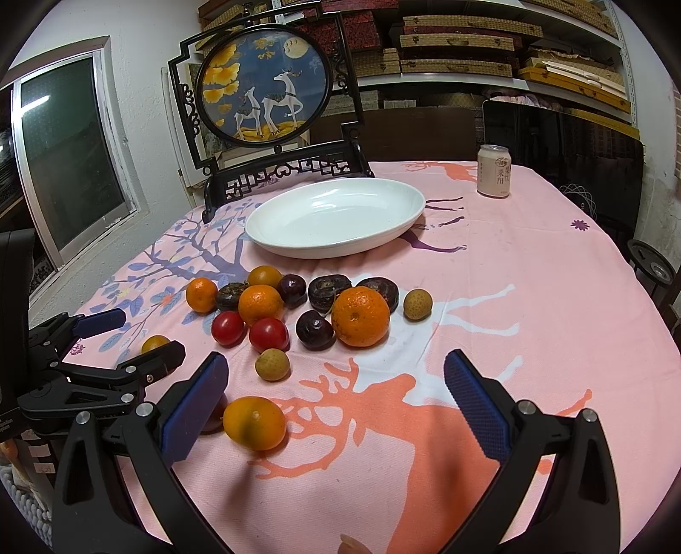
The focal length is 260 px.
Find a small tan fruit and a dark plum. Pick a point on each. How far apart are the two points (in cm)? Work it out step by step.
Small tan fruit: at (419, 301), depth ≈ 20.6 cm
Dark plum: at (313, 330), depth ≈ 19.8 cm
Difference across the image ≈ 8.8 cm
Depth difference = 20.6 - 19.8 = 0.8 cm
Straight-line distance = sqrt(difference across the image^2 + depth difference^2) = sqrt(8.8^2 + 0.8^2) = 8.8 cm
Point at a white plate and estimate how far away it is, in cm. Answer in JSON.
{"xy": [332, 218], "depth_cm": 39.5}
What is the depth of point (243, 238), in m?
0.388
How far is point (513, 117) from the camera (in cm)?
75.5
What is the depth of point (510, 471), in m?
0.040
